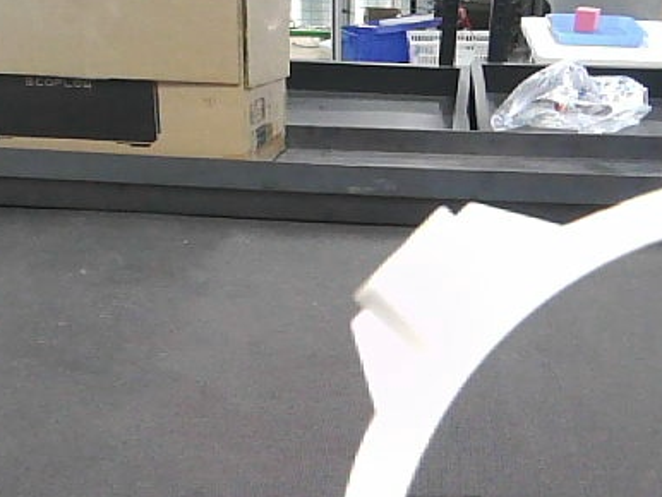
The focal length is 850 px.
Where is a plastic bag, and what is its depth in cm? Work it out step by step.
Pixel: (563, 98)
Edge pixels: (509, 94), (646, 99)
Apparent span = sqrt((646 - 509)^2 + (99 - 94)^2) = 137 px
True span ≈ 27.6 cm
Distance from the camera = focal length * true span / apparent span = 850 * 27.6 / 137 = 171.2 cm
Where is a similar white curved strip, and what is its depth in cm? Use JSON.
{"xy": [481, 266], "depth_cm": 11.9}
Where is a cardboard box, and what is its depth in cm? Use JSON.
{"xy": [83, 55], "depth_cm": 102.7}
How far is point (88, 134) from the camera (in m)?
1.069
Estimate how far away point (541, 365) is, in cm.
78.0
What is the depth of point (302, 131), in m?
1.266
